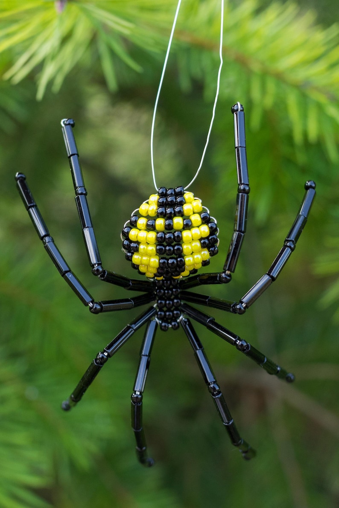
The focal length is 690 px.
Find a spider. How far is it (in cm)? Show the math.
Position in the image: (170, 275)
Opposite edges: (71, 120), (244, 458)
Apparent size = sqrt((244 - 71)^2 + (458 - 120)^2) = 380 px
Real size ≈ 8.5 cm
Depth = focal length * real size / apparent size = 690 * 8.5 / 380 = 15.4 cm
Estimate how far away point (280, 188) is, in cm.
16.9
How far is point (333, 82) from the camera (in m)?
0.148
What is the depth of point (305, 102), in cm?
15.5
